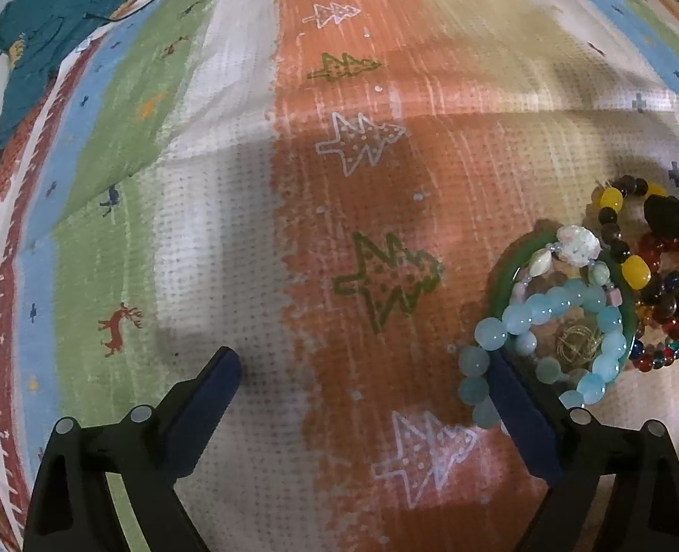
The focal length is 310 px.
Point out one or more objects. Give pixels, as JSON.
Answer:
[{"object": "pale blue translucent bead bracelet", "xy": [554, 317]}, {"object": "teal folded cloth", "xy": [59, 21]}]

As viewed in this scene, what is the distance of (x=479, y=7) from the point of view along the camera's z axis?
151 mm

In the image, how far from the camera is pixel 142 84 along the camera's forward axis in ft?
0.612

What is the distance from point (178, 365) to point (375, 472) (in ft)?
0.299

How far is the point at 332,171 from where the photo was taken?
0.131 meters

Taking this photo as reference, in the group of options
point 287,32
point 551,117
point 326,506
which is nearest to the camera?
point 326,506

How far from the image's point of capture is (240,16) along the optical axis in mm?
186

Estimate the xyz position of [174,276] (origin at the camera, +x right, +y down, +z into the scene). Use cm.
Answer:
(-7.6, 0.1, 13.0)

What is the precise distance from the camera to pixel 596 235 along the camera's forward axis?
106 mm

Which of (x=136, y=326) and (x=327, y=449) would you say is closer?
(x=327, y=449)

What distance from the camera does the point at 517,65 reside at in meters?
0.131

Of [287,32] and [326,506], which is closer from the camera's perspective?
[326,506]

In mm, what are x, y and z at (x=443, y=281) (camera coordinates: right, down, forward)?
(39, 2, 113)

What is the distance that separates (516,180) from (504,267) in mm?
41

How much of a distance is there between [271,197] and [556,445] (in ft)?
0.445

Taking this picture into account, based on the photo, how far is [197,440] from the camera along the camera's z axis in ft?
0.253

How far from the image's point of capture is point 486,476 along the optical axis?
93 mm

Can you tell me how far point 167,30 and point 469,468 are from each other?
0.412m
